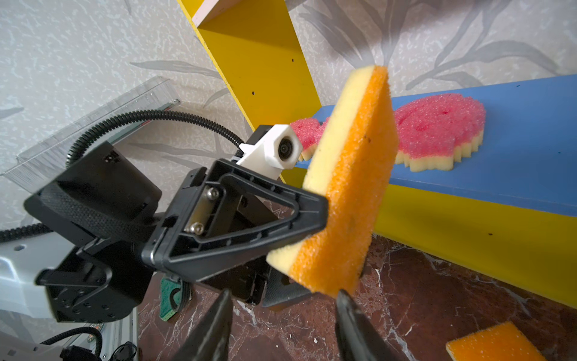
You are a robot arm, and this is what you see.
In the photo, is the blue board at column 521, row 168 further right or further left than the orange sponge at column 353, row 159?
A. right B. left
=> A
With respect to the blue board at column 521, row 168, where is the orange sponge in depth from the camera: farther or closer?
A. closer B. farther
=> A
